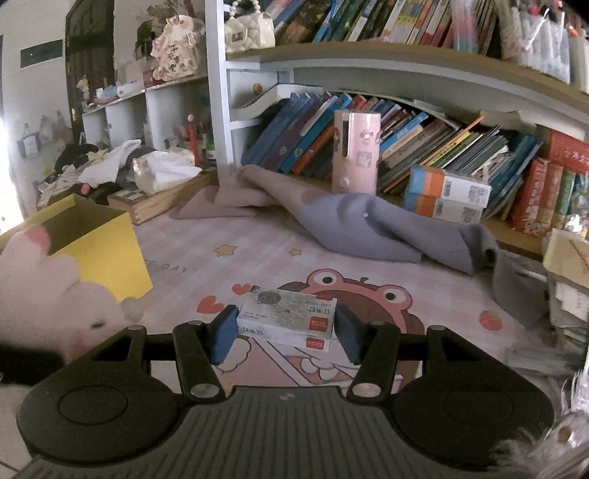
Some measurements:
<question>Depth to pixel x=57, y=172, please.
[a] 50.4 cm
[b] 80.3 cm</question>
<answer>b</answer>
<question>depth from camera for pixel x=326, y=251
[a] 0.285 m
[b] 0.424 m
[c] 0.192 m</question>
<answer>b</answer>
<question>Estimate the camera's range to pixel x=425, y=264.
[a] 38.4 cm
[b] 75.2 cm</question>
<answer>a</answer>
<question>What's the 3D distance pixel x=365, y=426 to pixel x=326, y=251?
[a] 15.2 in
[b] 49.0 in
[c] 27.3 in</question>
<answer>a</answer>
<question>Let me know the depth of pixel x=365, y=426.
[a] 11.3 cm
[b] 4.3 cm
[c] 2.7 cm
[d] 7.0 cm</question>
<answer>b</answer>
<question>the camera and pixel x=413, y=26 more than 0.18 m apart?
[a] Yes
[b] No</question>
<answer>a</answer>
